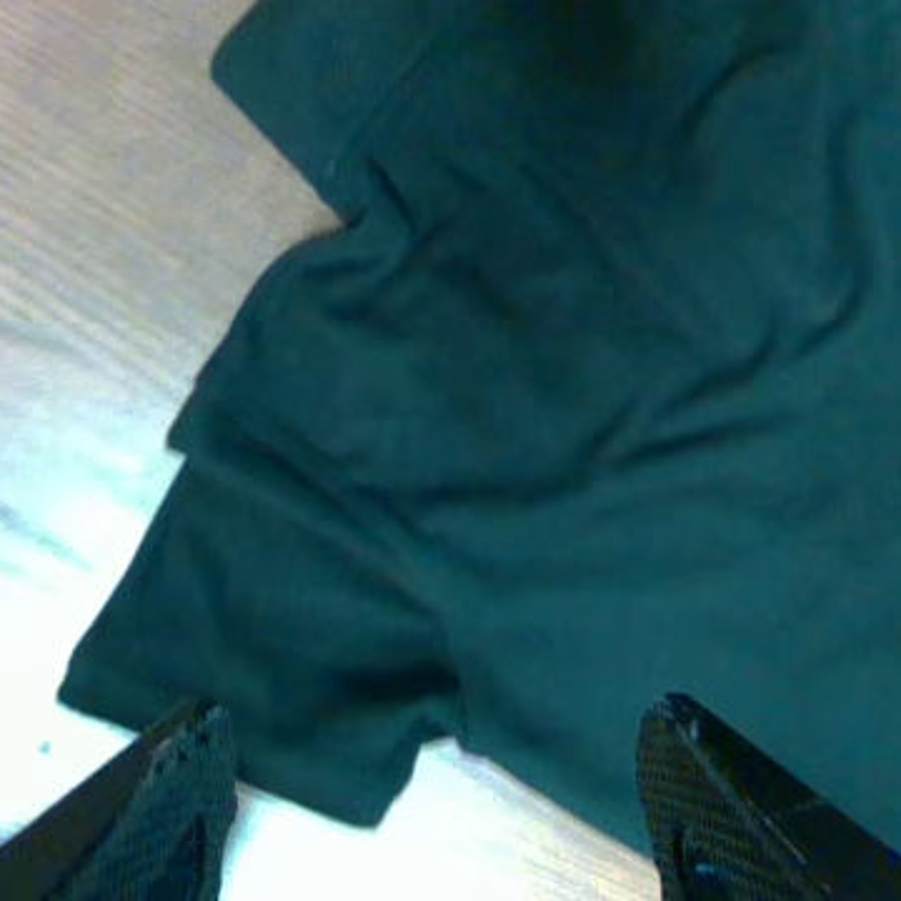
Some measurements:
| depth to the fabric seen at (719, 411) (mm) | 355 |
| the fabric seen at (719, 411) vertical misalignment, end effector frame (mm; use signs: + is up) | -68 |
